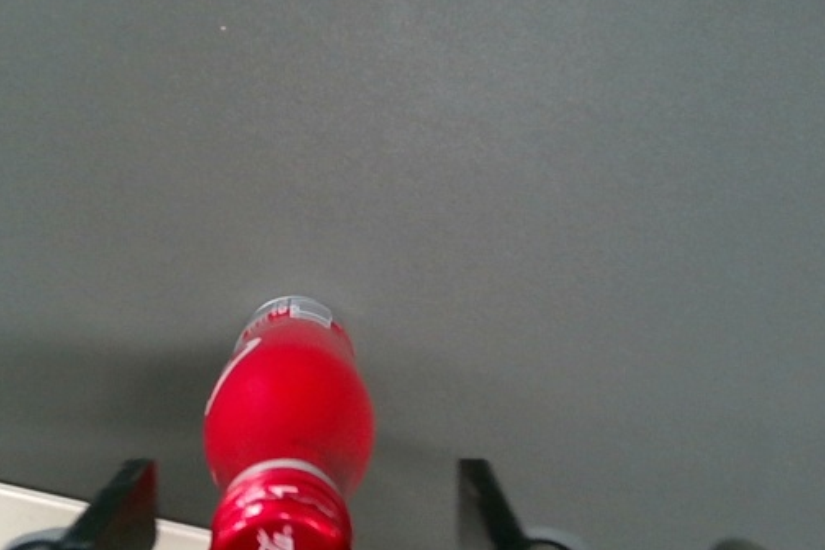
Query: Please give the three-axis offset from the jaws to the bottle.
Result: Left: 1 mm, up: 18 mm and back: 9 mm.
